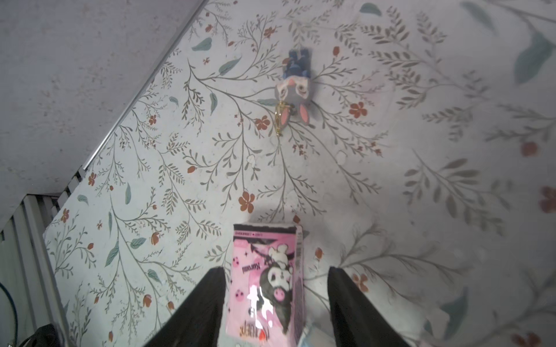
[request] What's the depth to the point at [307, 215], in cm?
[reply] Around 16.4 centimeters.
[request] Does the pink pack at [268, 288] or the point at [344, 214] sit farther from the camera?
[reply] That would be the point at [344, 214].
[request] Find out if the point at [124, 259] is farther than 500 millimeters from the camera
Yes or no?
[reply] No.
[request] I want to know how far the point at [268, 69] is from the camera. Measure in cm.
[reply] 21.2 centimeters from the camera.
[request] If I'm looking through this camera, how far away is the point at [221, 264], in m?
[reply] I'd say 0.179 meters.
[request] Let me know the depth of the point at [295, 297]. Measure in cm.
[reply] That's 13.2 centimeters.
